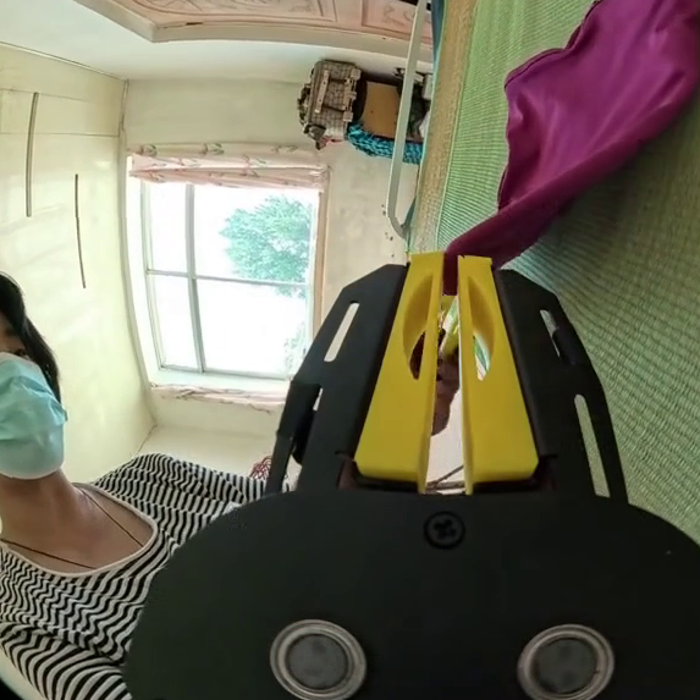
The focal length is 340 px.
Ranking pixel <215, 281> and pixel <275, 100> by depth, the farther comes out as pixel <215, 281>.
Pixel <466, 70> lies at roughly 0.57 metres from the camera.
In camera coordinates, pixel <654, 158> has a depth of 0.16 metres.
